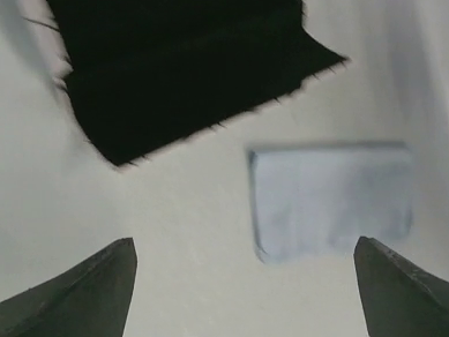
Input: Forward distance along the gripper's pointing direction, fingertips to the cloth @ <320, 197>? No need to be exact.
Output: 0.10 m.
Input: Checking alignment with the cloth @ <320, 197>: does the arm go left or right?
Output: Right.
